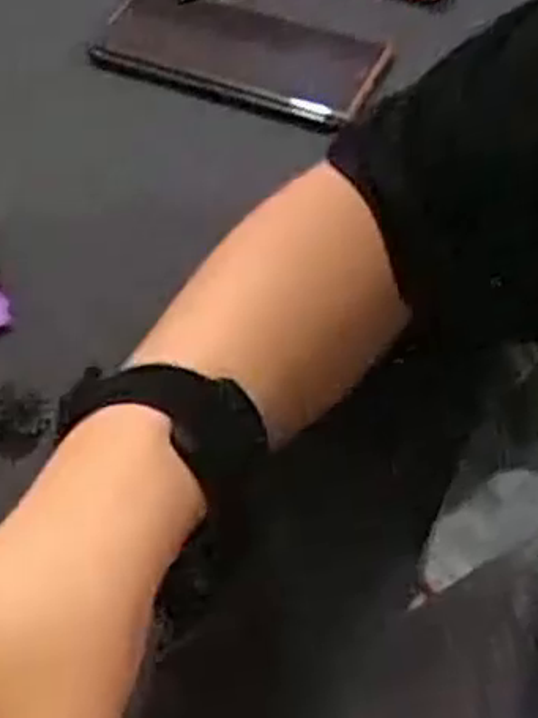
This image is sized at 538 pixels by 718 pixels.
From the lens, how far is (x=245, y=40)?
22.86 inches

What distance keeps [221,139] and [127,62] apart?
7.6 centimetres

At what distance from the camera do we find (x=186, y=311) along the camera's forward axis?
1.156ft

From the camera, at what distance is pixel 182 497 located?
0.266m

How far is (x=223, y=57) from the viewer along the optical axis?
0.572 metres

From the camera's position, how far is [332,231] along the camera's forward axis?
0.372m

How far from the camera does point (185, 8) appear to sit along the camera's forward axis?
1.952 ft

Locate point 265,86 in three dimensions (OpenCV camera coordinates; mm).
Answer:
(-2, -153, 570)

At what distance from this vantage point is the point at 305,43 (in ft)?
1.896

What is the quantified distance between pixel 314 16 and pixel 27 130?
0.601ft

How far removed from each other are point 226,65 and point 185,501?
0.364 m

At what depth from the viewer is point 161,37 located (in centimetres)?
57.5

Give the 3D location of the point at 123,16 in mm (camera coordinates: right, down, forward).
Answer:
(-84, -198, 584)

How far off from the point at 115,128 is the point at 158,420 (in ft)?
0.978

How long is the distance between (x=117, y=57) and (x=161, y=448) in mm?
355

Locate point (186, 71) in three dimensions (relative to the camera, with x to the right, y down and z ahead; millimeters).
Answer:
(-46, -160, 566)

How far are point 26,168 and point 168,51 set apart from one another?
0.110 m

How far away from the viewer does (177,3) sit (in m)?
0.597
